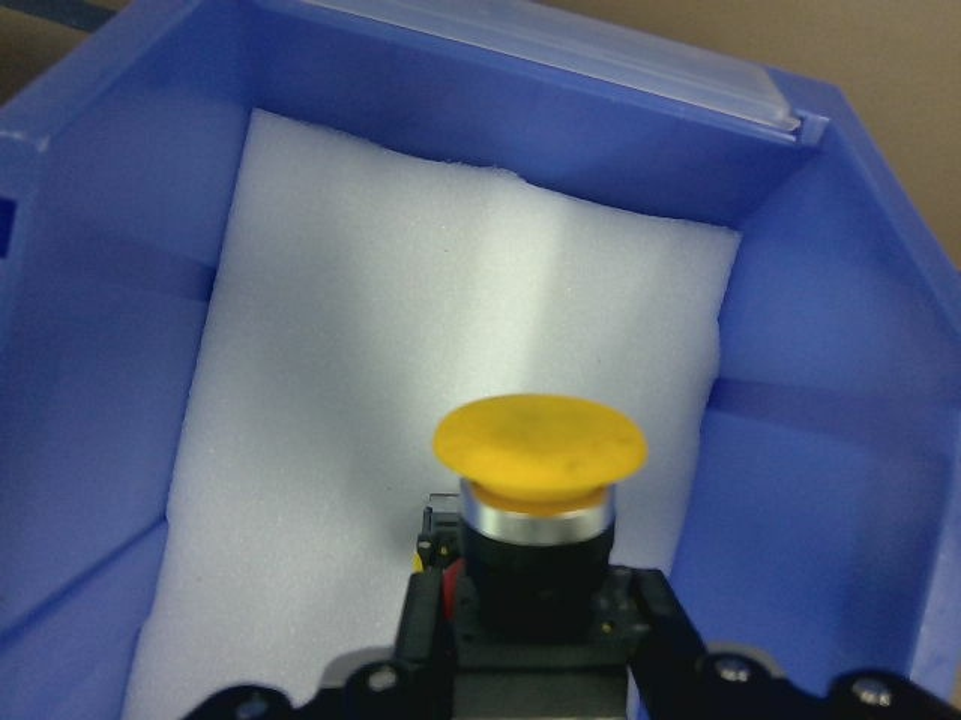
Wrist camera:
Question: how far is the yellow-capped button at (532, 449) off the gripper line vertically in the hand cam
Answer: 1.7 in up

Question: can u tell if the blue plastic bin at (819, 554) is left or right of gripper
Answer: Right

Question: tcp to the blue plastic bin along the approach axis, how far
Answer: 0.7 in

